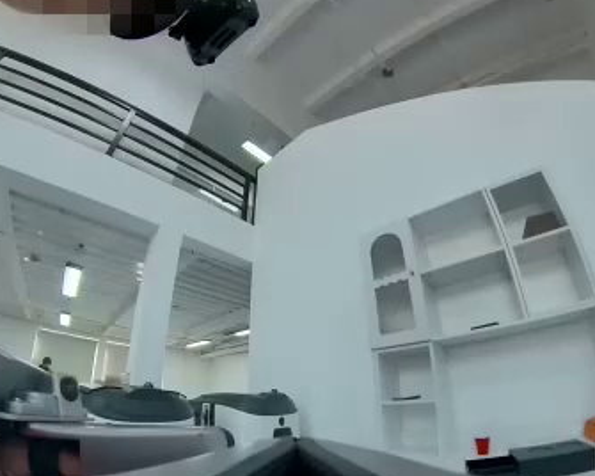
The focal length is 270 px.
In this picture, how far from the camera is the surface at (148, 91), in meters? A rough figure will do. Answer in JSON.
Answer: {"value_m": 2.75}
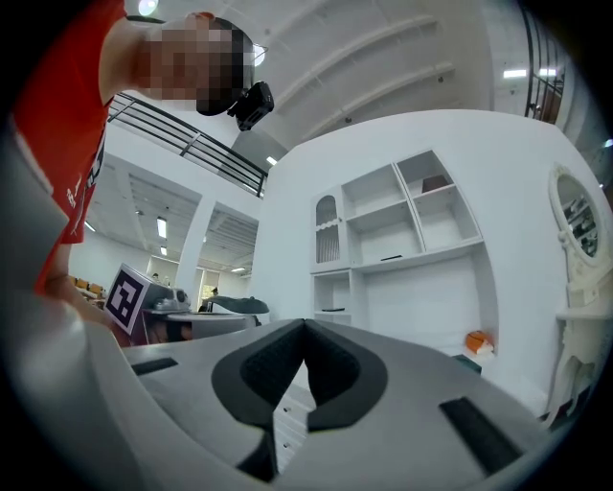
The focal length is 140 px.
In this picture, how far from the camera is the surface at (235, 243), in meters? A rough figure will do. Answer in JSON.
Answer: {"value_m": 3.13}
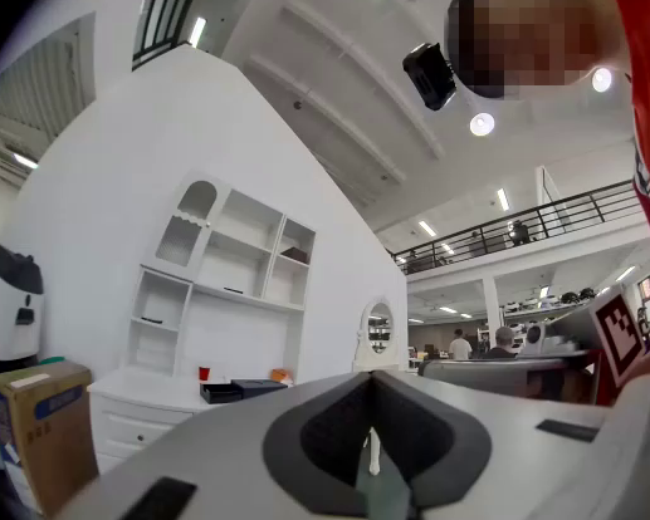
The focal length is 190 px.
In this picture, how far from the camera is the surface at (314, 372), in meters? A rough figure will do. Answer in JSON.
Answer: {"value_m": 1.29}
